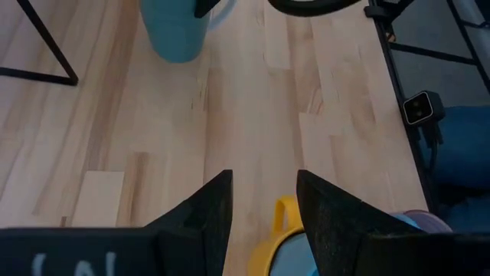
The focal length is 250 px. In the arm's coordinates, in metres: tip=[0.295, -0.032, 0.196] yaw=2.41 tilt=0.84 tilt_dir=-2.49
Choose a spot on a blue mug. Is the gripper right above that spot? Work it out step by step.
Blue mug: pixel (176, 18)
Spot straight below the gripper: (220, 236)
Gap right in the picture ≈ -0.072 m
Gap up in the picture ≈ 0.222 m
Picture right, in the arm's axes = (cos(yaw), sin(yaw)) = (cos(2.41), sin(2.41)) = (-0.744, 0.668)
Picture up, in the arm's axes = (-sin(yaw), cos(yaw)) = (-0.668, -0.744)
Move = gap right * picture right + gap up * picture up = -0.072 * (-0.744, 0.668) + 0.222 * (-0.668, -0.744) = (-0.095, -0.213) m
New position = tip + move = (0.295, -0.032) + (-0.095, -0.213) = (0.200, -0.245) m
Distance to move = sqrt((-0.095)^2 + (-0.213)^2) = 0.233 m
Lined up (within 0.02 m)? 0.233 >= 0.02, so no
